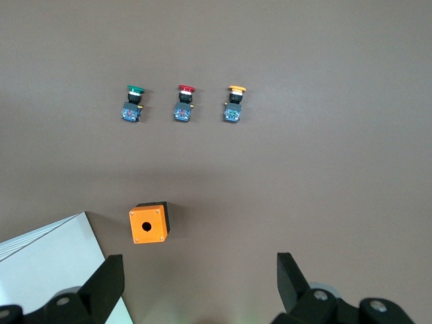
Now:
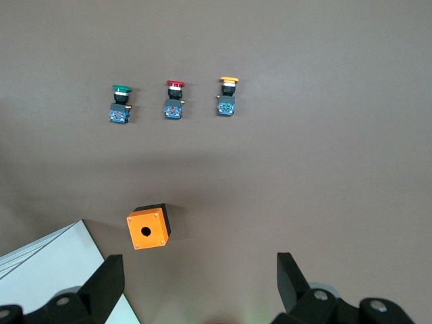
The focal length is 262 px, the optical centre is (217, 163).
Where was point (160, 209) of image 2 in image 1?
[162, 206]
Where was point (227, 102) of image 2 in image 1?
[233, 110]
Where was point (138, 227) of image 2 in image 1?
[139, 222]
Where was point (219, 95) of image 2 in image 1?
[227, 102]
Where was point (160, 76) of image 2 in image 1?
[172, 80]
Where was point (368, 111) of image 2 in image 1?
[364, 128]
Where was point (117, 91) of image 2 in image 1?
[131, 91]
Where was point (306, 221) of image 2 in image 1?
[300, 228]
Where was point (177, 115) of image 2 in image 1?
[186, 118]
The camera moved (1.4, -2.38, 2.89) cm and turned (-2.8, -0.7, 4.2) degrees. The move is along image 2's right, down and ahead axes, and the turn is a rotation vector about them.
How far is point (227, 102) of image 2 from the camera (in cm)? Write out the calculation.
Same point in image 1: (233, 110)
Lens distortion: small
Without the rotation = (233, 110) rotated by (2.8, 0.7, -4.2) degrees = (232, 95)
Disparity in y = 95 - 102 = -7 px, too small to triangulate
Estimated depth ≈ 54.6 cm
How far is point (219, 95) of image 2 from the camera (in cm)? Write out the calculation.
Same point in image 1: (227, 102)
Lens distortion: small
Without the rotation = (227, 102) rotated by (2.8, 0.7, -4.2) degrees = (225, 88)
Disparity in y = 88 - 95 = -7 px, too small to triangulate
Estimated depth ≈ 56.7 cm
